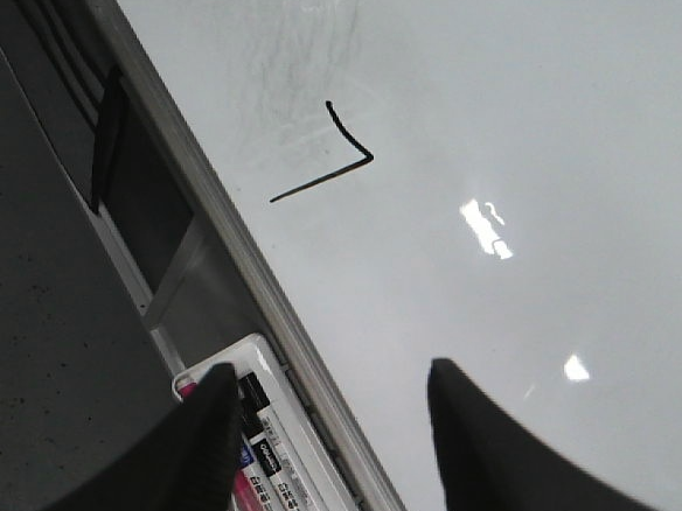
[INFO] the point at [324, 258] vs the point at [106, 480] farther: the point at [324, 258]
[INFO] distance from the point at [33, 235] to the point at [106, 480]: 119.7 cm
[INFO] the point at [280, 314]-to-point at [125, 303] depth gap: 78.8 cm
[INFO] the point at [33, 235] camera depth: 112.5 cm
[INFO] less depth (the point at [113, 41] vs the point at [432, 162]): the point at [432, 162]
